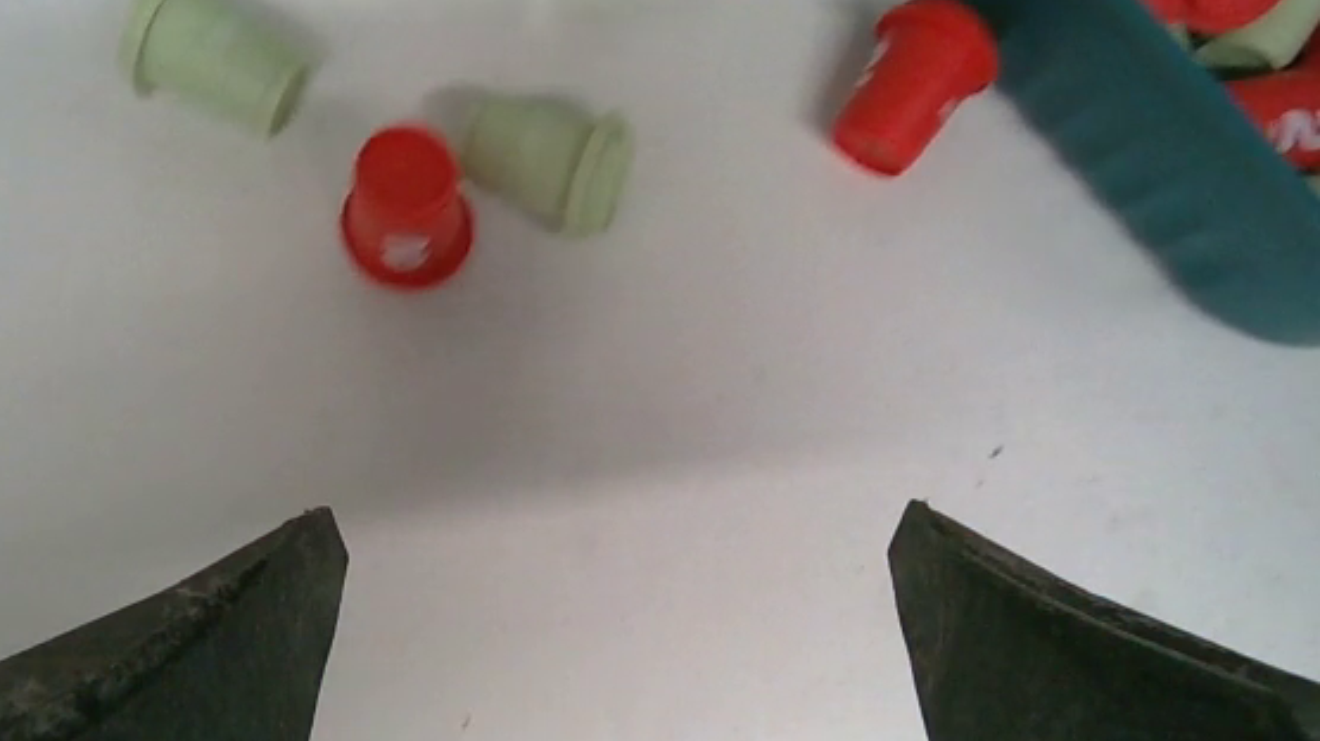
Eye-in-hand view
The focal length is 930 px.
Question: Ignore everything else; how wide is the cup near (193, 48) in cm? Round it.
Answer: 3 cm

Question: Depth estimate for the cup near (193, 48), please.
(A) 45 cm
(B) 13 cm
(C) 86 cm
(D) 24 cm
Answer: (D) 24 cm

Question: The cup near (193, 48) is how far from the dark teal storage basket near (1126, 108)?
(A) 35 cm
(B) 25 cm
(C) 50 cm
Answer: (B) 25 cm

